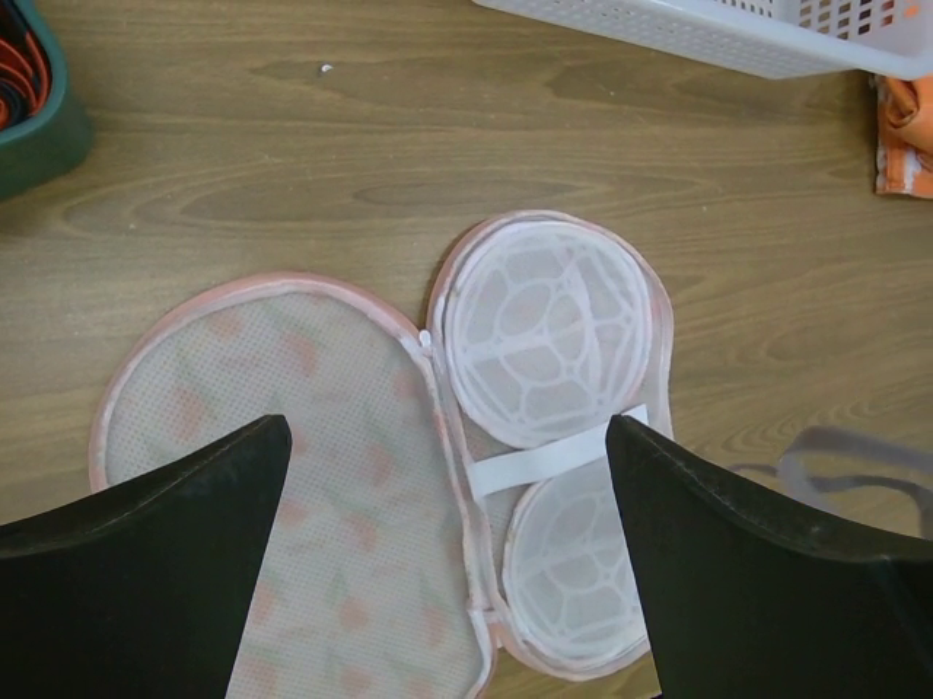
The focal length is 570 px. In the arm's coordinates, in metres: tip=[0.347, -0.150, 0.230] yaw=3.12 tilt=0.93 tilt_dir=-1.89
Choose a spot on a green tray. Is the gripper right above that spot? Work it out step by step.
Green tray: pixel (44, 146)
Spot straight below the gripper: (334, 386)
Offset right in the picture ~ -0.132 m
Offset up in the picture ~ 0.110 m
Picture right, in the arm's axes = (cos(yaw), sin(yaw)) = (cos(3.12), sin(3.12)) = (-1.000, 0.022)
Picture up, in the arm's axes = (-sin(yaw), cos(yaw)) = (-0.022, -1.000)
Move = offset right * picture right + offset up * picture up = -0.132 * (-1.000, 0.022) + 0.110 * (-0.022, -1.000) = (0.130, -0.113) m
Target = tip + move = (0.347, -0.150) + (0.130, -0.113) = (0.477, -0.263) m
Distance to move = sqrt(0.130**2 + (-0.113)**2) = 0.172 m
Lined up (within 0.02 m)? 0.172 >= 0.02, so no
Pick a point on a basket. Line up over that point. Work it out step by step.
Basket: pixel (760, 37)
Spot straight below the gripper: (334, 386)
Offset right in the picture ~ 0.221 m
Offset up in the picture ~ 0.199 m
Picture right, in the arm's axes = (cos(yaw), sin(yaw)) = (cos(3.12), sin(3.12)) = (-1.000, 0.022)
Picture up, in the arm's axes = (-sin(yaw), cos(yaw)) = (-0.022, -1.000)
Move = offset right * picture right + offset up * picture up = 0.221 * (-1.000, 0.022) + 0.199 * (-0.022, -1.000) = (-0.225, -0.194) m
Target = tip + move = (0.347, -0.150) + (-0.225, -0.194) = (0.122, -0.344) m
Distance to move = sqrt((-0.225)**2 + (-0.194)**2) = 0.297 m
Already lined up (within 0.02 m)? 0.297 >= 0.02, so no
